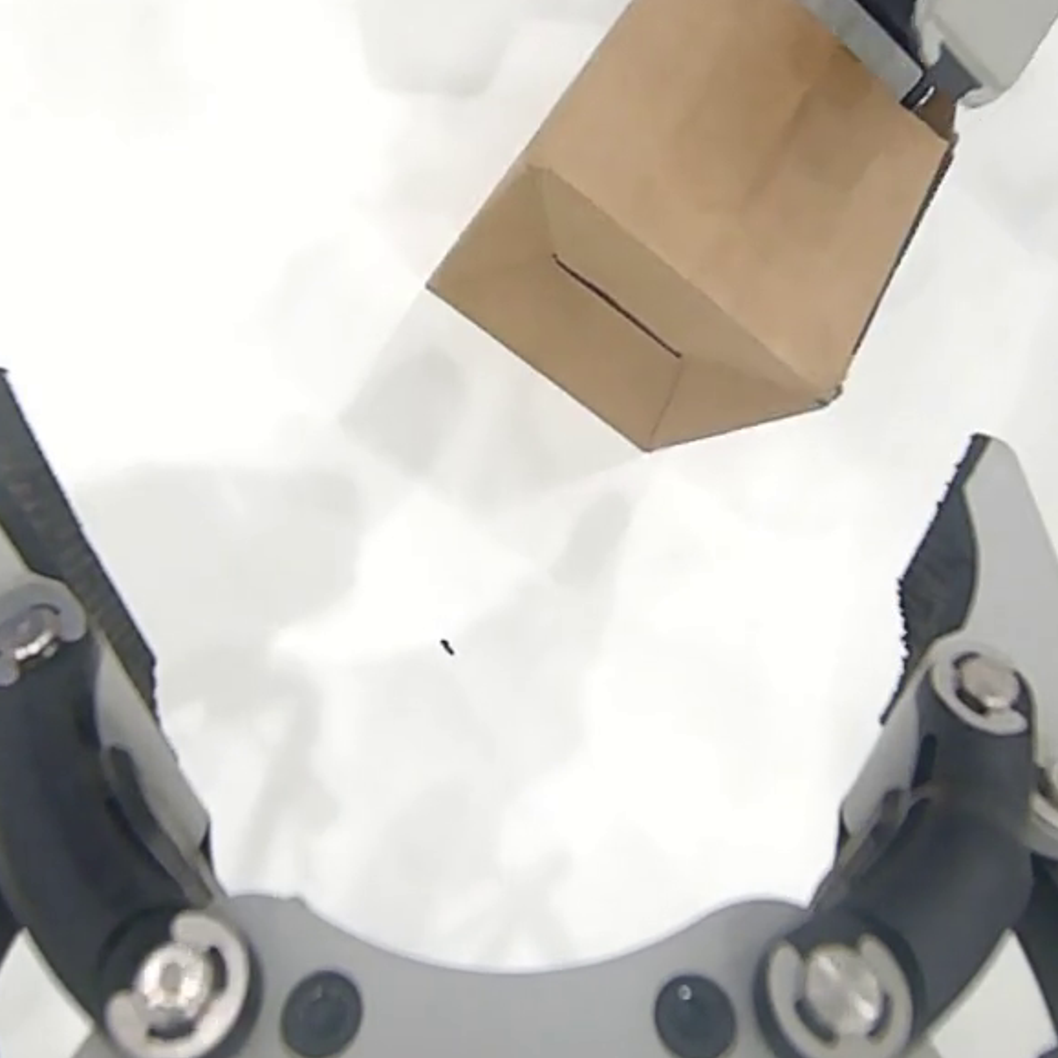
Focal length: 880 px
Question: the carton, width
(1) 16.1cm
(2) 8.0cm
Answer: (2) 8.0cm

